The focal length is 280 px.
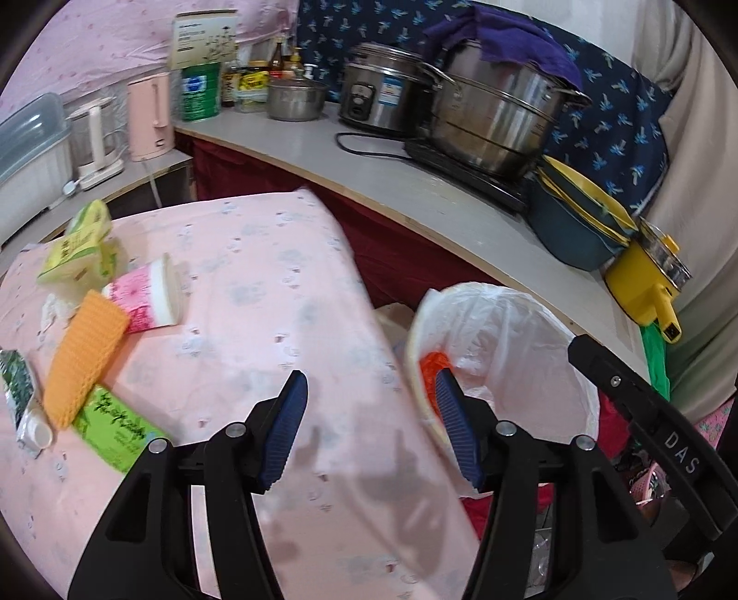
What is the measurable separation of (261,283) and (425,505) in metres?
0.26

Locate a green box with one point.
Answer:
[118,427]

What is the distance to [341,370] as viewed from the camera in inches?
9.41

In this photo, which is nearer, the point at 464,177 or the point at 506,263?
the point at 506,263

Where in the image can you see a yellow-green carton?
(78, 244)

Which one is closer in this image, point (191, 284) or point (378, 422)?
point (378, 422)

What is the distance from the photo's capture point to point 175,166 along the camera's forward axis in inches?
20.76

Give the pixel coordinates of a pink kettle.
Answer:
(150, 115)

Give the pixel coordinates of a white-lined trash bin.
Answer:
(531, 332)

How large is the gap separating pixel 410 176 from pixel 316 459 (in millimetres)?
487

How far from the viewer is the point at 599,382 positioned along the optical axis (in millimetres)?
103

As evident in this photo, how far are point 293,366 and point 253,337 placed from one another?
4.8cm

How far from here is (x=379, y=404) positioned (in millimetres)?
223

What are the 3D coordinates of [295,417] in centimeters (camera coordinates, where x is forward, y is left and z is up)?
(10.1, 2.9, -4.6)

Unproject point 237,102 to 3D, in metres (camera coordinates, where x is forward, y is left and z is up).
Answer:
(0.665, 0.418, 0.623)

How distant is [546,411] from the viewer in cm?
31.3

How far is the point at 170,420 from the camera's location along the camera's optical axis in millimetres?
172

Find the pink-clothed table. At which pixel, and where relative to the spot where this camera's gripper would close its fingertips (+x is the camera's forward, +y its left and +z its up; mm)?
(276, 285), offset (160, 99, 49)

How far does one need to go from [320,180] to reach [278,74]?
2.504 feet

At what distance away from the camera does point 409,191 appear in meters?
0.45

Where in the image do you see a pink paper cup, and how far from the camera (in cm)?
(148, 300), 20.2 cm

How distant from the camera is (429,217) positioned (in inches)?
15.84

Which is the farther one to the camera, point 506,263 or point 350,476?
point 506,263
